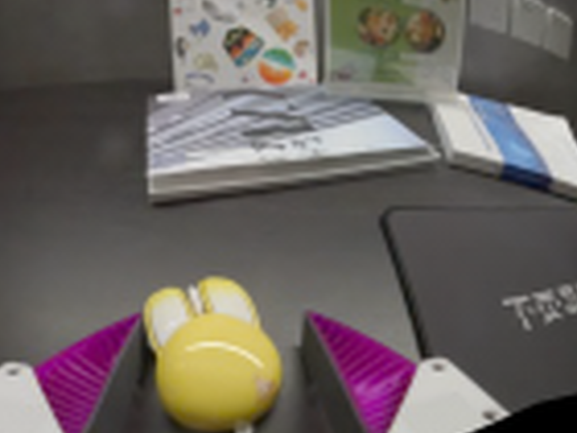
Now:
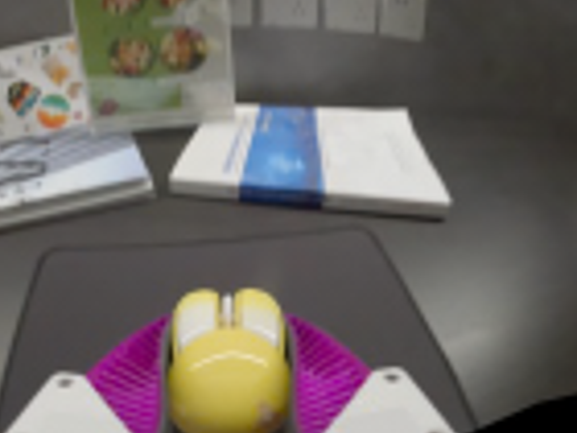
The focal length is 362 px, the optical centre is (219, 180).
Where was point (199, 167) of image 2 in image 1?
[466, 142]
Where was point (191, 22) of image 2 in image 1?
[435, 8]
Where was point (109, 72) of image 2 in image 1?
[355, 37]
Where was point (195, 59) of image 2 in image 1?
[434, 42]
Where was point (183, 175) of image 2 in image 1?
[461, 148]
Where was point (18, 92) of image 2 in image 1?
[238, 40]
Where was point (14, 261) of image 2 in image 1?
[344, 220]
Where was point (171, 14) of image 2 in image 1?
out of view
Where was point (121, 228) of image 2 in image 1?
[429, 192]
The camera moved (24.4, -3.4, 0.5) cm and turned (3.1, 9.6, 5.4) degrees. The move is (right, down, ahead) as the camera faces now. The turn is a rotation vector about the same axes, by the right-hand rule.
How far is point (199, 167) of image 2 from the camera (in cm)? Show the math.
Same point in image 1: (466, 142)
Lens distortion: too large to triangulate
Depth by eye ≈ 38.6 cm
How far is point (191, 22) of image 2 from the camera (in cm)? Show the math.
Same point in image 1: (435, 8)
Lens distortion: too large to triangulate
Depth by eye ≈ 44.3 cm
